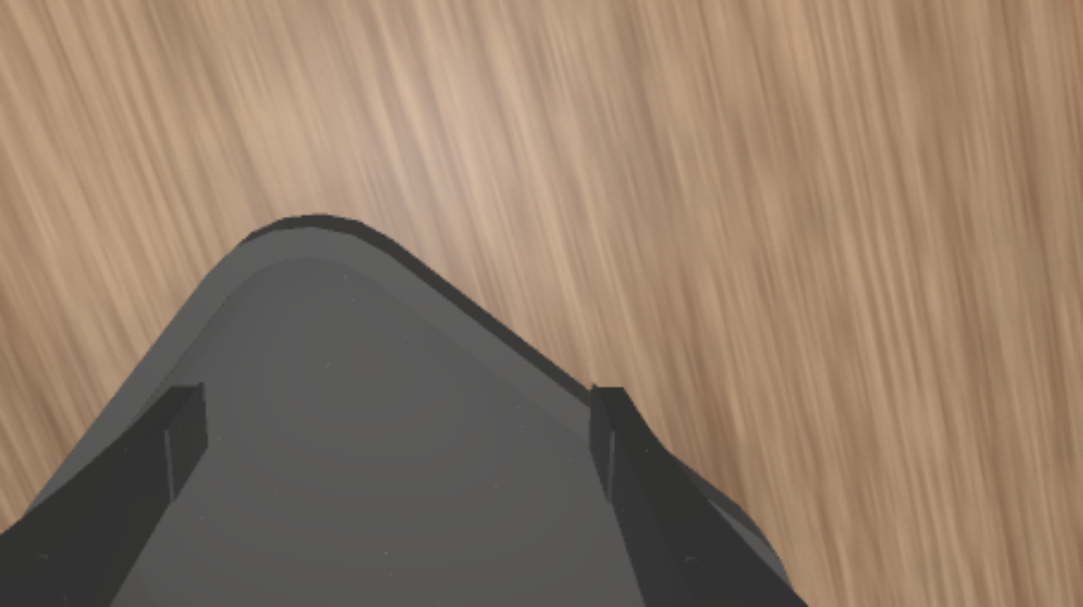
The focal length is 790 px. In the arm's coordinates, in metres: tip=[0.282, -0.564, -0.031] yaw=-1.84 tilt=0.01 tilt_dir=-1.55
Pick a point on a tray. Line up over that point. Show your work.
Tray: pixel (383, 541)
Spot straight below the gripper: (412, 295)
Offset right in the image ≈ -0.011 m
Offset up in the image ≈ -0.081 m
Image right, in the arm's axes = (cos(yaw), sin(yaw)) = (cos(-1.84), sin(-1.84)) = (-0.266, -0.964)
Image up, in the arm's axes = (-sin(yaw), cos(yaw)) = (0.964, -0.266)
Move = offset right × image right + offset up × image up = -0.011 × (-0.266, -0.964) + (-0.081) × (0.964, -0.266) = (-0.075, 0.032) m
Goal = tip + move = (0.282, -0.564) + (-0.075, 0.032) = (0.207, -0.532) m
Distance to move = √((-0.075)² + 0.032²) = 0.082 m
Lined up before the move (within 0.02 m)? 0.082 ≥ 0.02, so no
